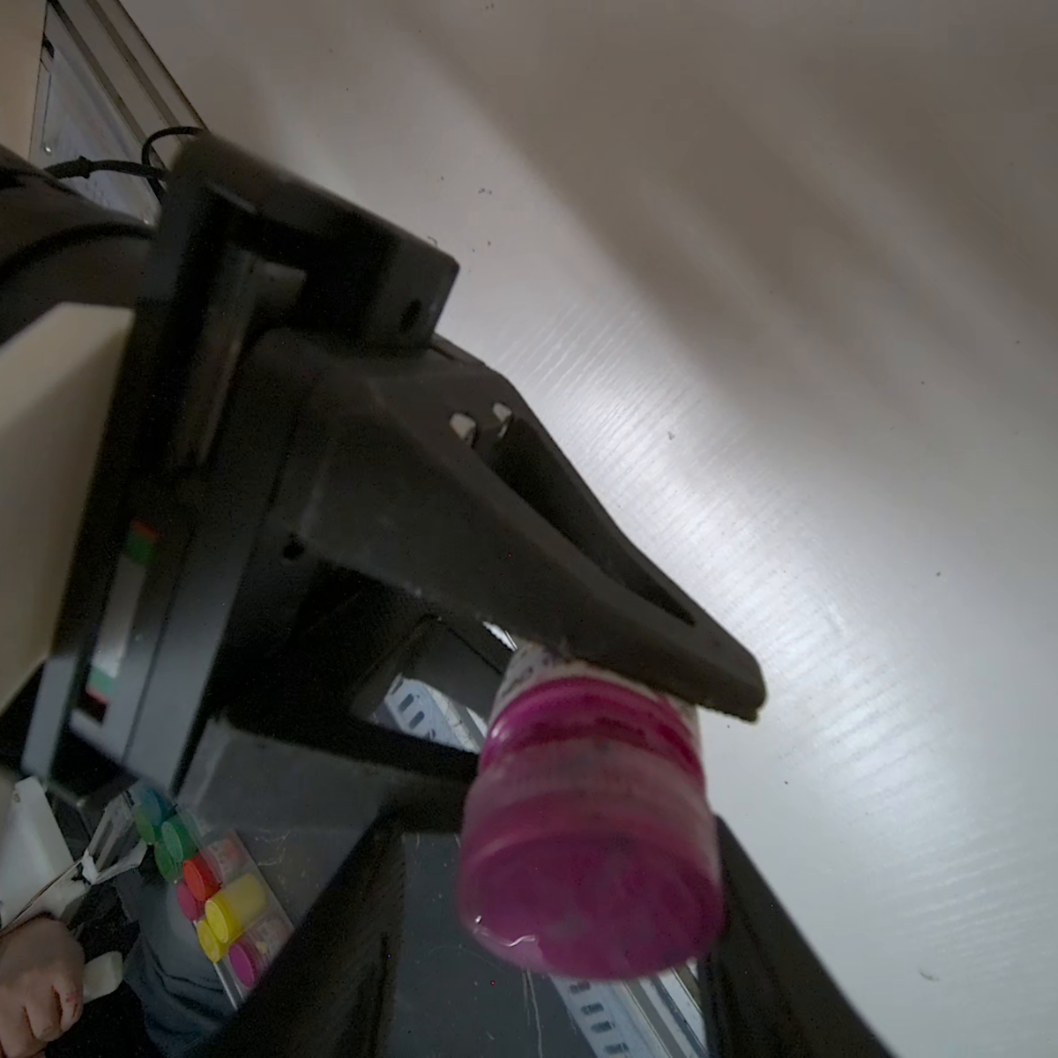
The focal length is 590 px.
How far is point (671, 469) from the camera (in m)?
0.223
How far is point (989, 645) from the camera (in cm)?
18.0
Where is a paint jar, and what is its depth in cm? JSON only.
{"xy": [592, 883], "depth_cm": 7.1}
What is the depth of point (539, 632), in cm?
8.4
